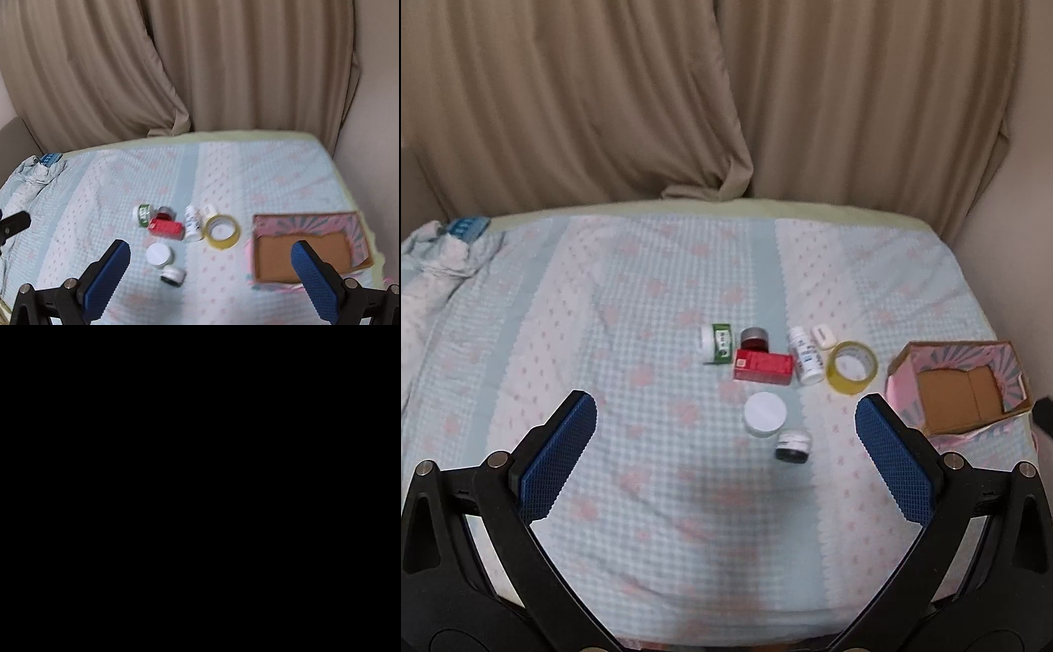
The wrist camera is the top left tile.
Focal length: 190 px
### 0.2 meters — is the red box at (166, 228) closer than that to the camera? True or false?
false

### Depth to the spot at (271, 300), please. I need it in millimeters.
roughly 341 millimeters

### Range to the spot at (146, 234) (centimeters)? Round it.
roughly 55 centimeters

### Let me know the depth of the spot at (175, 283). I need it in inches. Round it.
roughly 16 inches

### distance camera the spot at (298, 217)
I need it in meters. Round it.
roughly 0.42 meters

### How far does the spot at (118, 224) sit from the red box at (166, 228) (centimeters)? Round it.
roughly 20 centimeters

